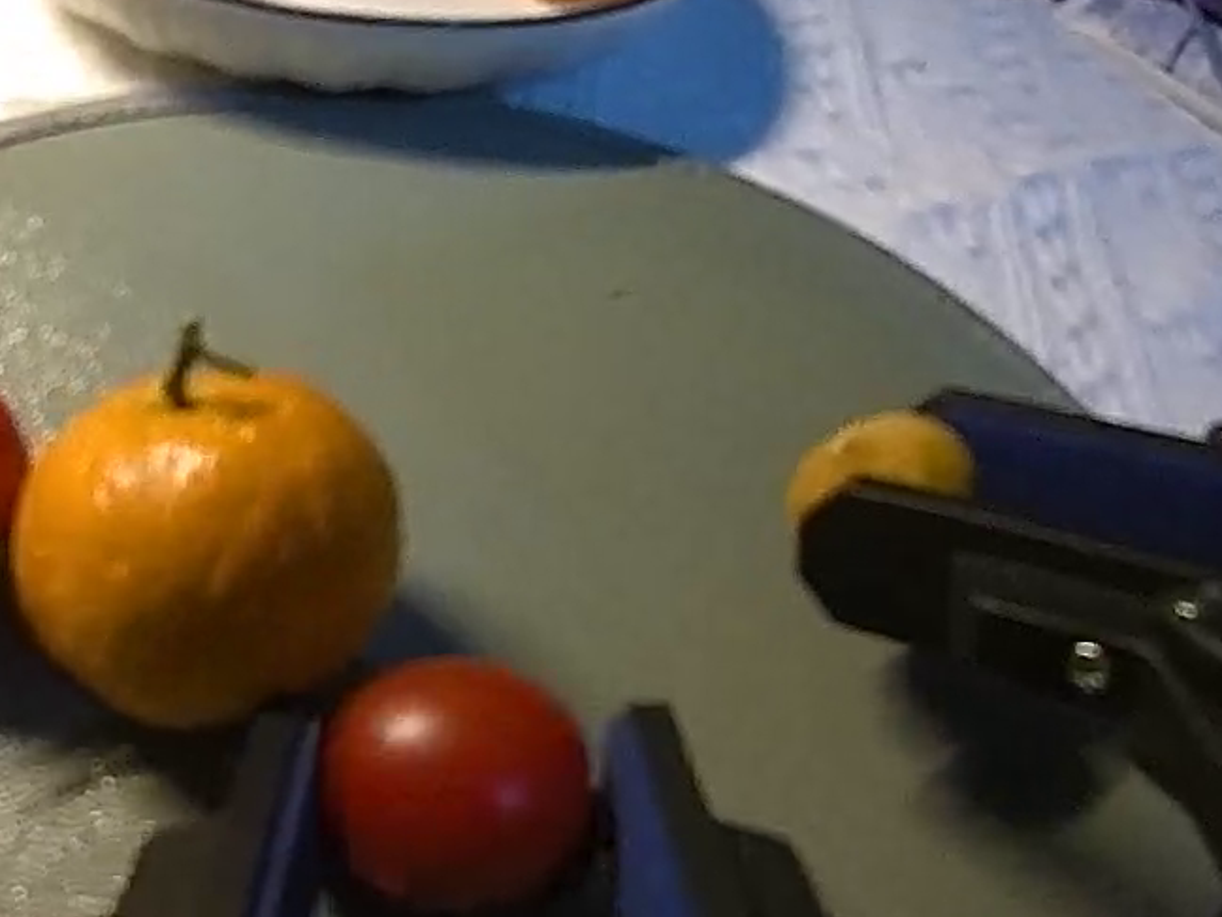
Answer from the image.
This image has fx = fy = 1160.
To switch this shot from landscape to portrait, suppose you rotate it a quarter turn to the right, clockwise. Would the orange at [209, 533] then sit below or above the red cherry tomato at [450, 771]? above
After rotating the picture a whole turn, is the red cherry tomato at [450, 771] on the left or right of the orange at [209, 533]? right
